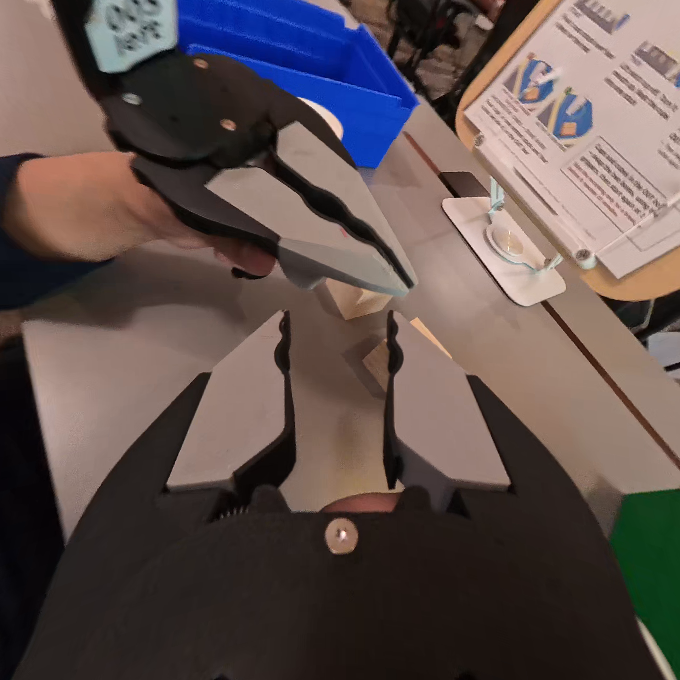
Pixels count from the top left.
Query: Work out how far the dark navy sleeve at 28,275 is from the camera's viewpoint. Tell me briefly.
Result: The dark navy sleeve at 28,275 has a depth from the camera of 19.9 centimeters.
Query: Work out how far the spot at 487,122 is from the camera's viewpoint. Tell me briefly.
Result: The spot at 487,122 has a depth from the camera of 36.4 centimeters.
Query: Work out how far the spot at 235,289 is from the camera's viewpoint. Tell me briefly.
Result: The spot at 235,289 has a depth from the camera of 27.8 centimeters.
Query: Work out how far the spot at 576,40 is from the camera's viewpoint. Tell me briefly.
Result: The spot at 576,40 has a depth from the camera of 30.7 centimeters.
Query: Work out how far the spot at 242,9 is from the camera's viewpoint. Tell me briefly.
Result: The spot at 242,9 has a depth from the camera of 39.0 centimeters.
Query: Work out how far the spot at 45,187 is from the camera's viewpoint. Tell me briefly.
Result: The spot at 45,187 has a depth from the camera of 18.1 centimeters.
